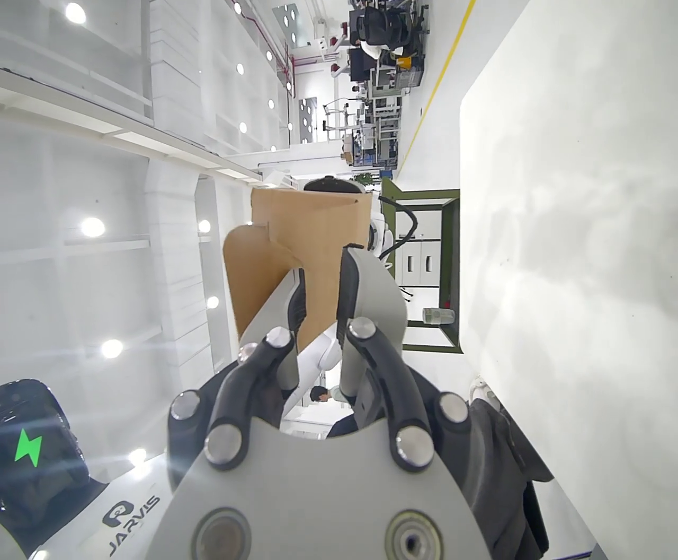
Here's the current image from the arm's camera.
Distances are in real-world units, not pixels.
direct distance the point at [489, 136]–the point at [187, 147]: 422 centimetres
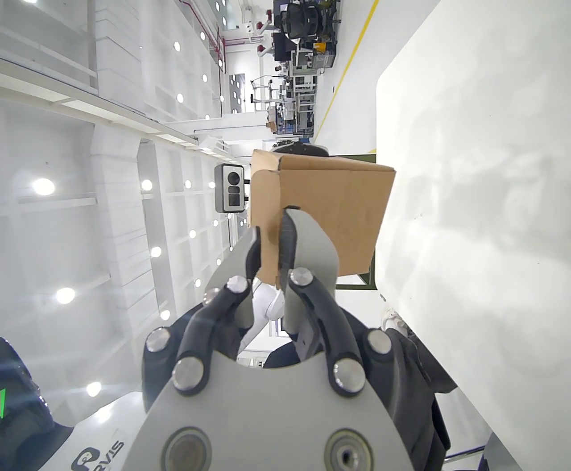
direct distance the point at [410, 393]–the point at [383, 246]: 35 centimetres
